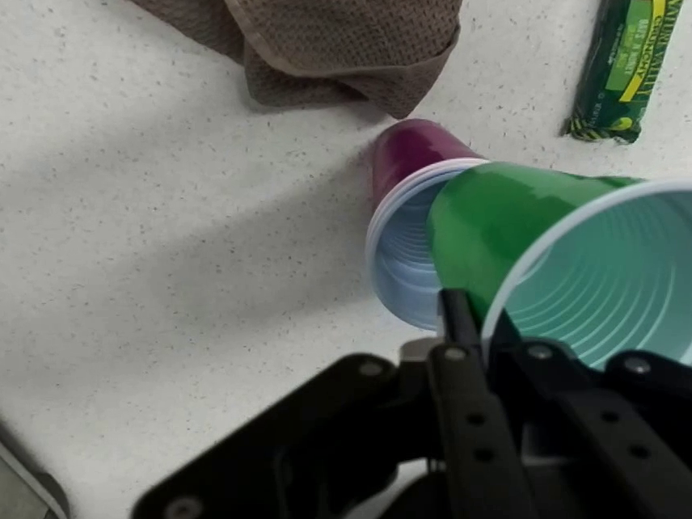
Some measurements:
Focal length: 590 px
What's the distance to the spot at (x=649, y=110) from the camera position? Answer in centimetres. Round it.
Looks like 40 cm.
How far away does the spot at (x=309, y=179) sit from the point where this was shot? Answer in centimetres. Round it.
41 cm or so.
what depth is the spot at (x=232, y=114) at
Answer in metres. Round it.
Depth: 0.38 m.
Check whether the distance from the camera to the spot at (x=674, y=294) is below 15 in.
yes
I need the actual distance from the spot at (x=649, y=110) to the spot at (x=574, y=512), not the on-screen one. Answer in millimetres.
Roughly 384 mm.
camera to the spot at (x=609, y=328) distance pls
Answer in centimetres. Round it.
Looks like 22 cm.
